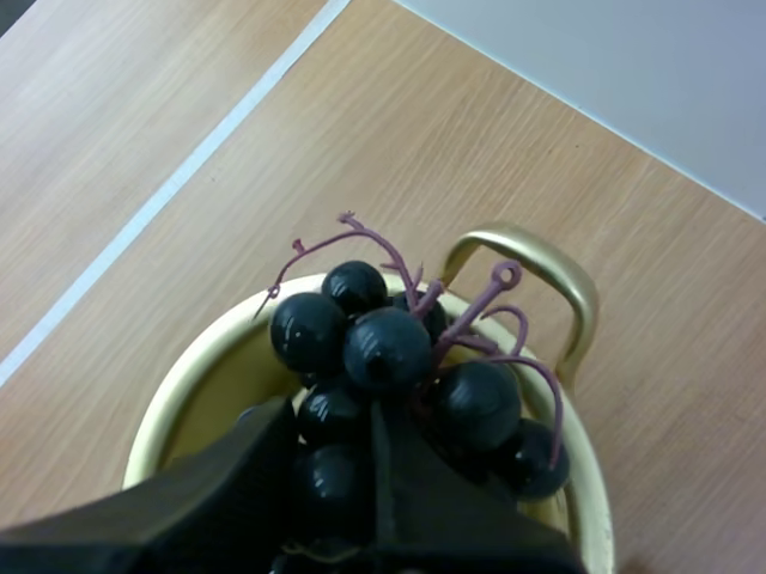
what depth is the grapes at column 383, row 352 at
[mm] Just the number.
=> 108
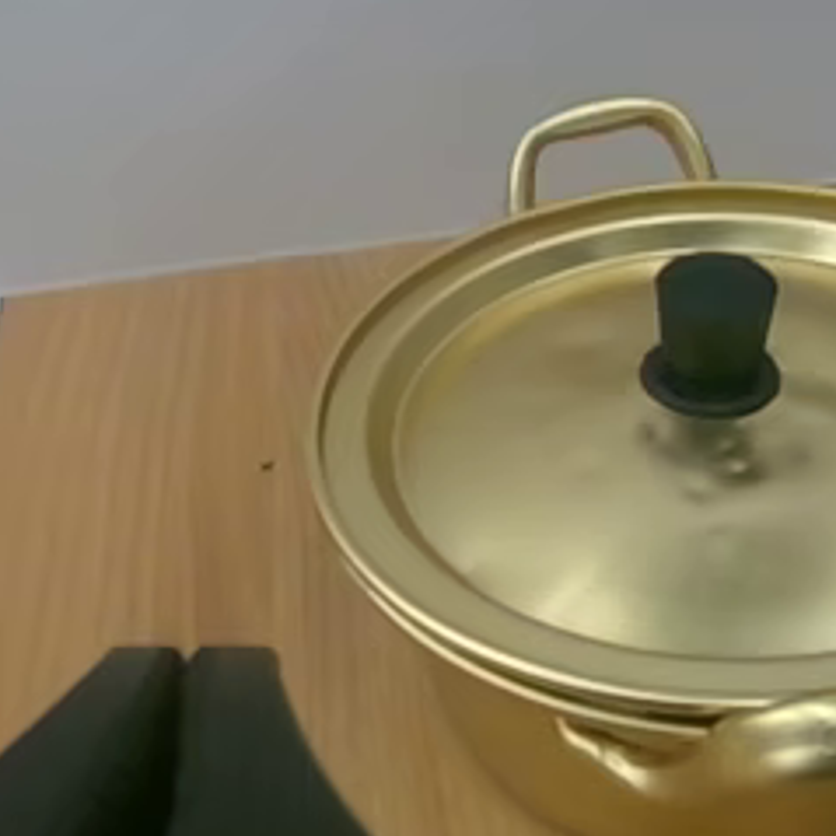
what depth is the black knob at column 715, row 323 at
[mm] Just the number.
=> 260
